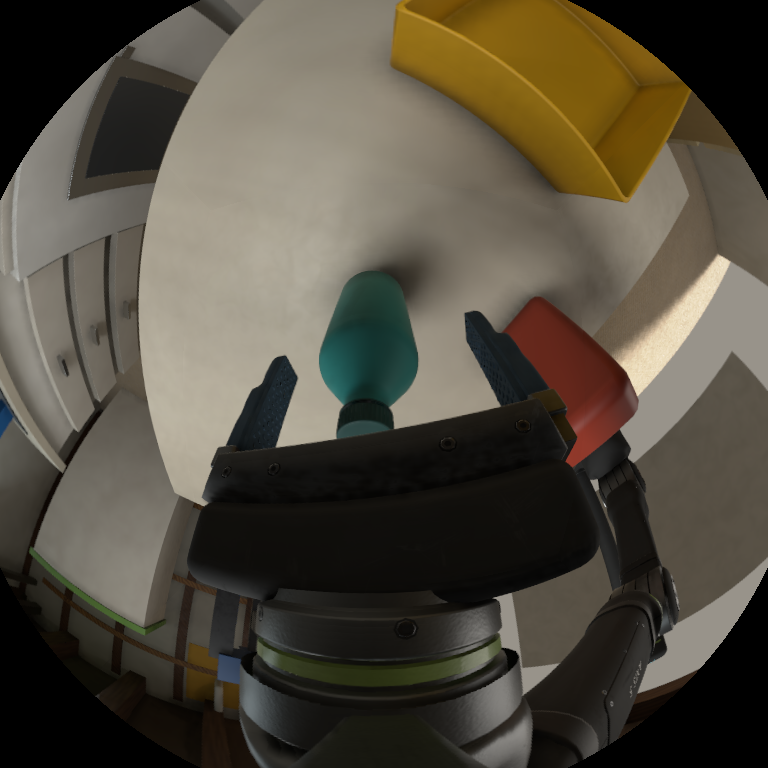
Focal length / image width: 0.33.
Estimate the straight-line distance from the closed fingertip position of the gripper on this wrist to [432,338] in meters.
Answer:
0.22

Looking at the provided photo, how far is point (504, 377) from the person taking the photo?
0.309ft

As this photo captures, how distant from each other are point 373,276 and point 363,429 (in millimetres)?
189

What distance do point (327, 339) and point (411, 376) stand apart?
0.222ft

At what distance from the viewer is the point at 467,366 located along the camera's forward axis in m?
0.38

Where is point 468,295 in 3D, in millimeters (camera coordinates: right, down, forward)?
(111, -116, 311)

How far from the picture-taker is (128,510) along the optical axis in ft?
3.24

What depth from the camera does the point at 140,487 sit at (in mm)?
1158

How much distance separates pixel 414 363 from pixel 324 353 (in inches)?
2.62

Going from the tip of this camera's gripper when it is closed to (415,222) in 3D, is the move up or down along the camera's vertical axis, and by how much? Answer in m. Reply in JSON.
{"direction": "up", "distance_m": 0.162}

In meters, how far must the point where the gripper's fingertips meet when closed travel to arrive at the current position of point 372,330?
0.02

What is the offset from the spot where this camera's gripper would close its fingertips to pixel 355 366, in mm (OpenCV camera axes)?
(-13, 12, 11)

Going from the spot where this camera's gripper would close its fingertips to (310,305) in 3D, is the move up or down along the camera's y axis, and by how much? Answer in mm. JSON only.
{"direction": "up", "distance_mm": 80}

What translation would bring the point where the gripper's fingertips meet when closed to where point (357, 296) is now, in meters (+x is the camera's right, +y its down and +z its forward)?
(-0.018, -0.054, 0.064)

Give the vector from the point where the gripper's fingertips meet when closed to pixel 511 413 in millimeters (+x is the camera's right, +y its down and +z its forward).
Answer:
(40, 31, -89)

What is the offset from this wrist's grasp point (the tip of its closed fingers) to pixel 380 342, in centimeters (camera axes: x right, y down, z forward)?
(0.3, -0.5, 1.7)

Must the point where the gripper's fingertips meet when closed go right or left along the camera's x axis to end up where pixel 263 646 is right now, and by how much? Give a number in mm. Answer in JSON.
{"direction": "left", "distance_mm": 19}

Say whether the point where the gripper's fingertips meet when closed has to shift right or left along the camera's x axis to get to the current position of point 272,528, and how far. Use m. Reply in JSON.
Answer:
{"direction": "left", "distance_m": 0.022}

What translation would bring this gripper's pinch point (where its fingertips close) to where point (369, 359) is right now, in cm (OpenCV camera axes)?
(-0.4, 0.7, 1.2)

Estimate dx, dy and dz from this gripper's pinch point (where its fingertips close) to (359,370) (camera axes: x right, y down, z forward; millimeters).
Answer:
(-10, 14, 10)
